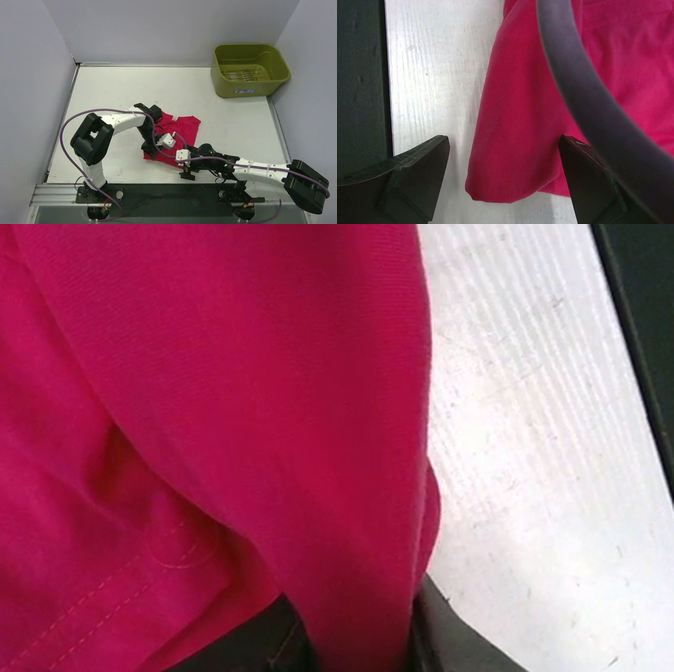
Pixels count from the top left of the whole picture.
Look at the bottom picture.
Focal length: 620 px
[INFO] Euclidean distance to the t-shirt near x=207, y=360 from fingertips (millimetres): 64
